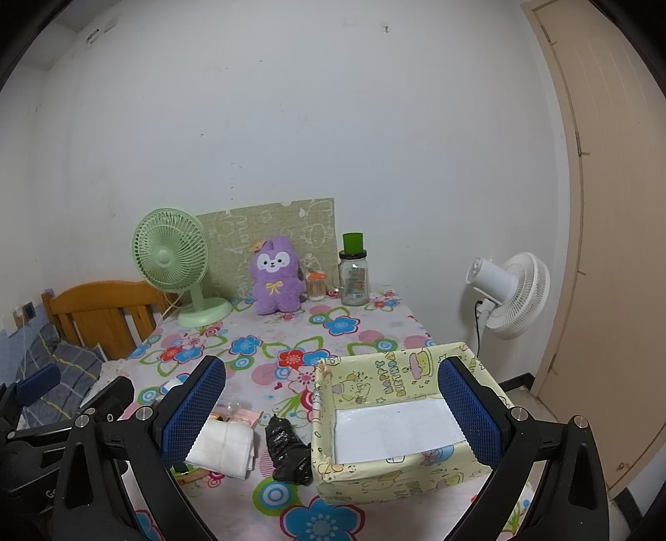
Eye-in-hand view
To widen the gap between the white floor fan near (516, 288) and the purple plush toy near (278, 288), which way in the picture should the white floor fan near (516, 288) be slid, right or left?
=> Right.
Would the white floor fan near (516, 288) be on the right or left hand side of a person looking over the camera's shoulder?
=> Right.
